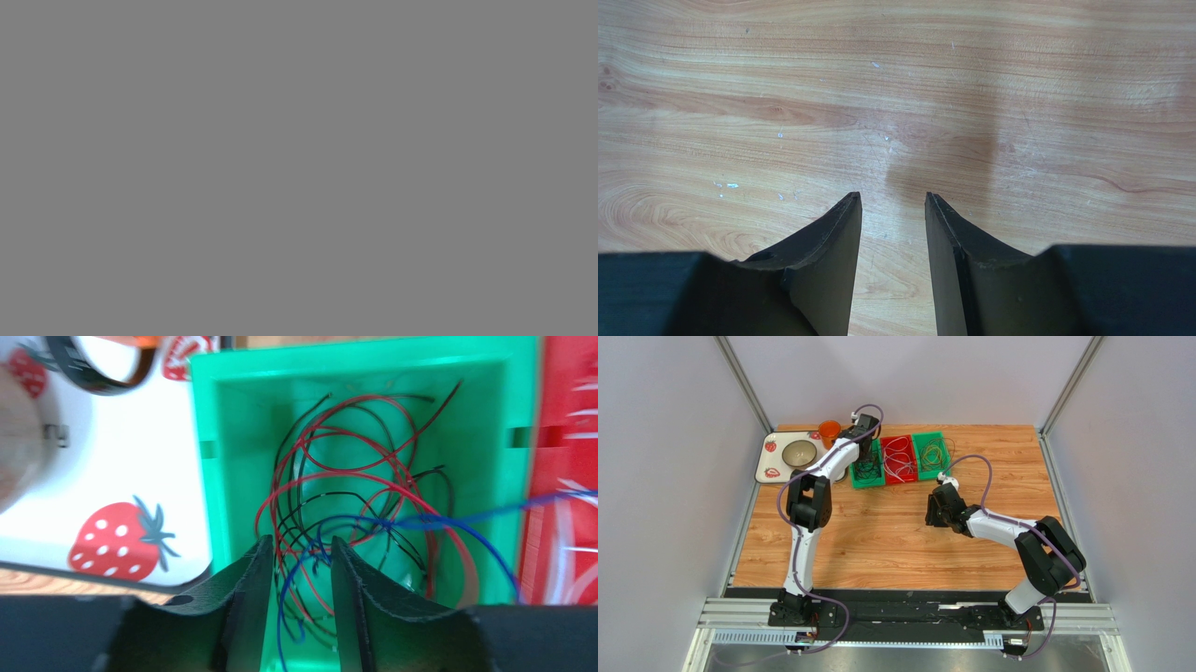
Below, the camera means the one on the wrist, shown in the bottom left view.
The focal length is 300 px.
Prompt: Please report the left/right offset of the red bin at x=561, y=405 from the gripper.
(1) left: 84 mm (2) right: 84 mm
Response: 2

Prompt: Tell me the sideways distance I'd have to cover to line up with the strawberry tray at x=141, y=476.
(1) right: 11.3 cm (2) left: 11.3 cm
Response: 2

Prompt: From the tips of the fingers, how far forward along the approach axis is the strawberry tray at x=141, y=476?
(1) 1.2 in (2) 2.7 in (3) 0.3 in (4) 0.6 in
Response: 2

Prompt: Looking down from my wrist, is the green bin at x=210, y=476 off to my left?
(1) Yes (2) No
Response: 1

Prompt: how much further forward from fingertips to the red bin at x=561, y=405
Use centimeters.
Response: 0.6 cm

